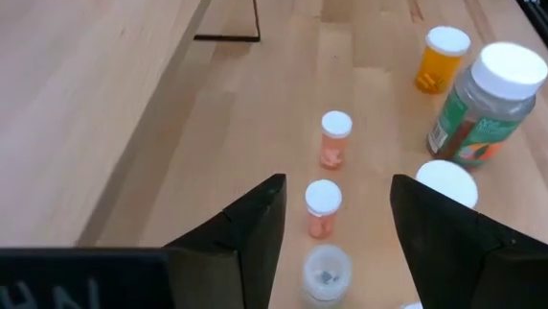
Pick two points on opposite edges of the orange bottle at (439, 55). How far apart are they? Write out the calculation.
Physical size ≈ 8.1 cm
Opposite edges: (422, 91), (454, 28)
Size in the image = sqrt((454 - 422)^2 + (91 - 28)^2) = 71 px
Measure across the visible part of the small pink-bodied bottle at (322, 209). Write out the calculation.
Physical size ≈ 2.1 cm
Opposite edges: (308, 209), (337, 209)
Size in the image = 337 - 308 = 29 px
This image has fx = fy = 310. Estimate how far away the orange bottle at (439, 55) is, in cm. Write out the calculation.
Depth = focal length * physical size / size in the image = 310 * 8.1 / 71 = 35.4 cm
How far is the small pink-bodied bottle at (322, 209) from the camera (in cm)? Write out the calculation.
Depth = focal length * physical size / size in the image = 310 * 2.1 / 29 = 22.4 cm
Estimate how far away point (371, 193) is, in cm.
30.4
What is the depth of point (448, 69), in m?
0.361
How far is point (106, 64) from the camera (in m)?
0.183
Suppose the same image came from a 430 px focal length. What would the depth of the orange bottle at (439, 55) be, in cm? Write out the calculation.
Depth = focal length * physical size / size in the image = 430 * 8.1 / 71 = 49.1 cm
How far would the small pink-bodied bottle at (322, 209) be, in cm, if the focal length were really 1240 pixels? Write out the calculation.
Depth = focal length * physical size / size in the image = 1240 * 2.1 / 29 = 89.8 cm
